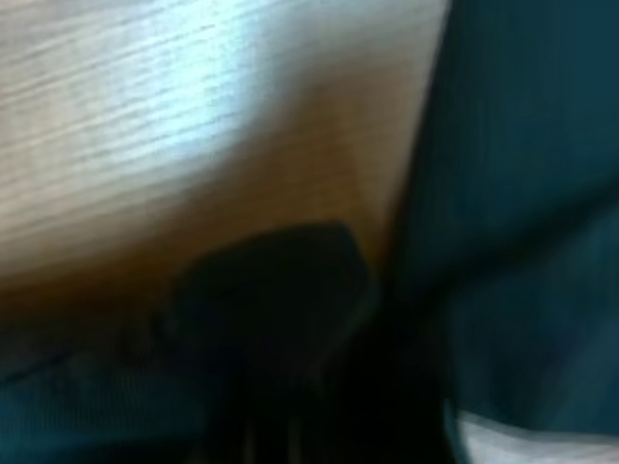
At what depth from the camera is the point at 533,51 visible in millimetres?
171

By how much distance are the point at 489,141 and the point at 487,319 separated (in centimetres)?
5.5

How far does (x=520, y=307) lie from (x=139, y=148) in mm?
128

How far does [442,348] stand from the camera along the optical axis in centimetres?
19.8

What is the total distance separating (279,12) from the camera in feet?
0.567

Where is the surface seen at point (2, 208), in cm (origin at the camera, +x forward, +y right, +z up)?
(19.3, -10.1, 0.8)

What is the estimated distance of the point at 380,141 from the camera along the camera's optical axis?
184 millimetres

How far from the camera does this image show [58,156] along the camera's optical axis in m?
0.187

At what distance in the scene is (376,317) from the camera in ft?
0.652

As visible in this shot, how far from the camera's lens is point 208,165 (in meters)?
0.187

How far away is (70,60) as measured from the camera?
0.583ft

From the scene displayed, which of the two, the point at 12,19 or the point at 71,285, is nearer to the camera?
the point at 12,19

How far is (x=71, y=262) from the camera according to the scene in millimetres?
199

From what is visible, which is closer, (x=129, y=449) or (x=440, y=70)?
(x=440, y=70)

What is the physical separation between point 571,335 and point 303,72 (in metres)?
0.116

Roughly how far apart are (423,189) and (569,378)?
78mm

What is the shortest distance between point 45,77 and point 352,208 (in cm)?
10.3

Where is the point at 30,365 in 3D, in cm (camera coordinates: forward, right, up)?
(20.0, -9.4, -4.5)

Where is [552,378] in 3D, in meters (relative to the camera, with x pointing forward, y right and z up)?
(0.200, 0.077, -0.046)

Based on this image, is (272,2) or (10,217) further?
(10,217)

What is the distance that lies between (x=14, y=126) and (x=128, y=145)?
3.7cm
